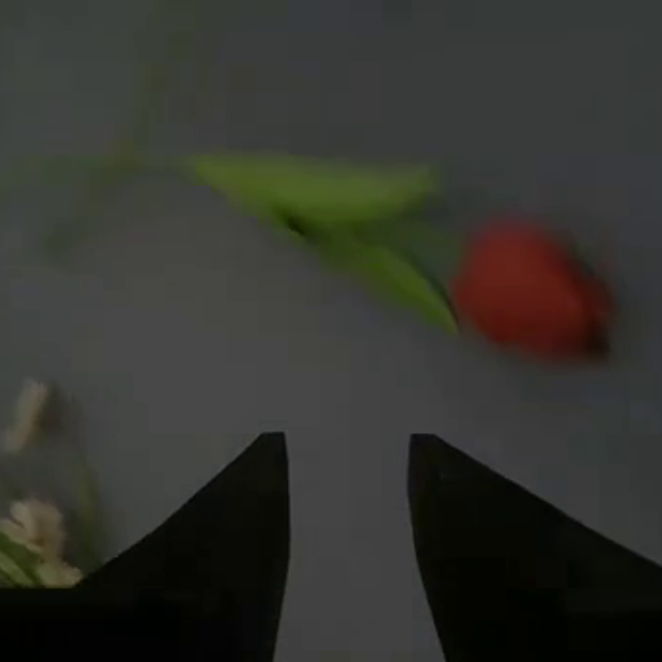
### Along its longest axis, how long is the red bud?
I'd guess 4.9 cm.

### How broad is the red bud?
Something like 3.0 cm.

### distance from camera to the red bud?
Estimated at 17.2 cm.

